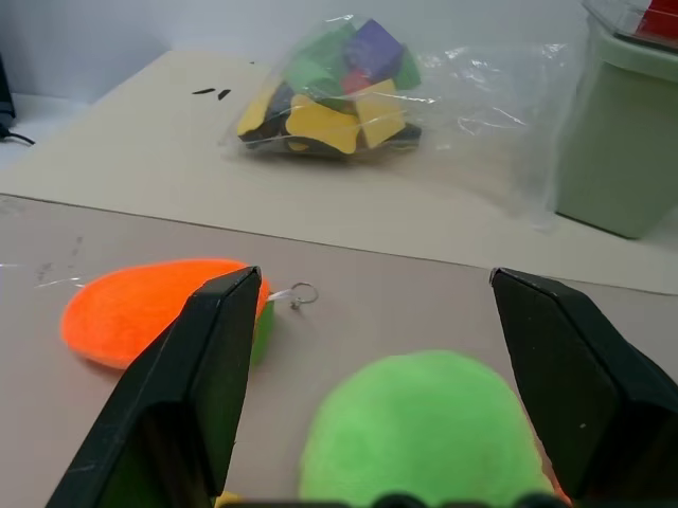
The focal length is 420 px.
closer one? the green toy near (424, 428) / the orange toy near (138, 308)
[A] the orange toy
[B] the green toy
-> B
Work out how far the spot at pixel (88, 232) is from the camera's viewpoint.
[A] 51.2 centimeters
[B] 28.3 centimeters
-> B
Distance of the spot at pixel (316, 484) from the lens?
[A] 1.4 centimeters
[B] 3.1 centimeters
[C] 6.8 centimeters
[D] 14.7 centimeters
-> D
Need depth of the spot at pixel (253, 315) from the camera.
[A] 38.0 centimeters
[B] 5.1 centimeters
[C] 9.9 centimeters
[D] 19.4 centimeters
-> C
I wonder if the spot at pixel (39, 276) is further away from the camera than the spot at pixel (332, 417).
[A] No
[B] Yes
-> B
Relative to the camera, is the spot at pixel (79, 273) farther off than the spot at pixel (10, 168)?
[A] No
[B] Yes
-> A
